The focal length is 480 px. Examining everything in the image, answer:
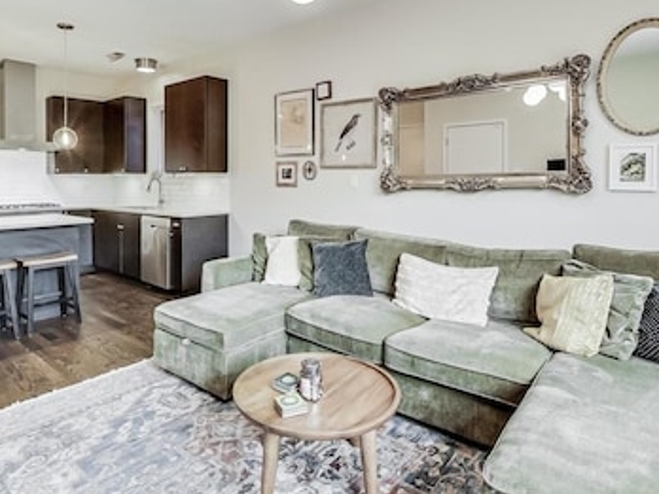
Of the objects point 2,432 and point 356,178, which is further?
point 356,178

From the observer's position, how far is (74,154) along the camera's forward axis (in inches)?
236

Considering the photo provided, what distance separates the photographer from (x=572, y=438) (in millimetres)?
1829

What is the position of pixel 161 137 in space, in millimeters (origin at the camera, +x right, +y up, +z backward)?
(-2320, 1517, -6238)

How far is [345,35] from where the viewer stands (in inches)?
169

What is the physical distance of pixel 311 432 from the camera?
1.74 m

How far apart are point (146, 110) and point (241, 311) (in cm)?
440

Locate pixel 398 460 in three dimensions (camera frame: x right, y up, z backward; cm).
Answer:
(28, -96, -234)

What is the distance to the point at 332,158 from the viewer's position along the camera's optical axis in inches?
174

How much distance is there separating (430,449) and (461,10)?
3.00 meters

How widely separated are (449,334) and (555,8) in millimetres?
2234

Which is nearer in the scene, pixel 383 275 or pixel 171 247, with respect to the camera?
pixel 383 275

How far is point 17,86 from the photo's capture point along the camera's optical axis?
17.3ft

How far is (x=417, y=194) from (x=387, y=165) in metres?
0.34

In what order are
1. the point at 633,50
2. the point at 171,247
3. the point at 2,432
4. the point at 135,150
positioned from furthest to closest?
the point at 135,150
the point at 171,247
the point at 633,50
the point at 2,432

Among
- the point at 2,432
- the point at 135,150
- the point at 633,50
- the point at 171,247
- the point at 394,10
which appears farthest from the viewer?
the point at 135,150

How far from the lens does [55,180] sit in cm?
607

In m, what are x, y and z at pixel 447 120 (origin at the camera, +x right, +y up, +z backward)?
(0.82, 0.95, -3.85)

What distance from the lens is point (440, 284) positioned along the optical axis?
10.6 ft

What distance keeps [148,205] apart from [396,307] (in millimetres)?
4425

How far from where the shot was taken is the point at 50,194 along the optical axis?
6.01m

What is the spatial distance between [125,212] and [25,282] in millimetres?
2030

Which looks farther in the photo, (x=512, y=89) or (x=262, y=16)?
(x=262, y=16)
